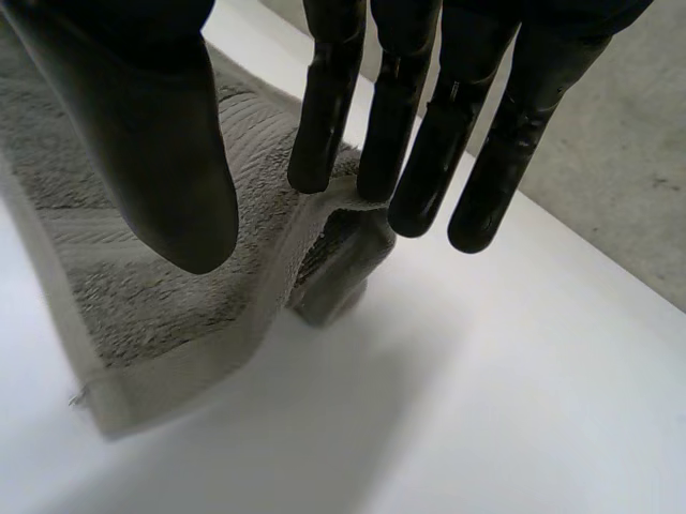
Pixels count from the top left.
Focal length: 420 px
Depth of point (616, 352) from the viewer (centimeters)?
31.8 centimeters
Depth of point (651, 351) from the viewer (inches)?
13.9 inches
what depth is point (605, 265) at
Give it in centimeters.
51.3 centimeters
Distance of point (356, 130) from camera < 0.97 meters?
Yes
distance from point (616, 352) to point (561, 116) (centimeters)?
35.6 centimeters
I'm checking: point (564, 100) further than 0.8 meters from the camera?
No
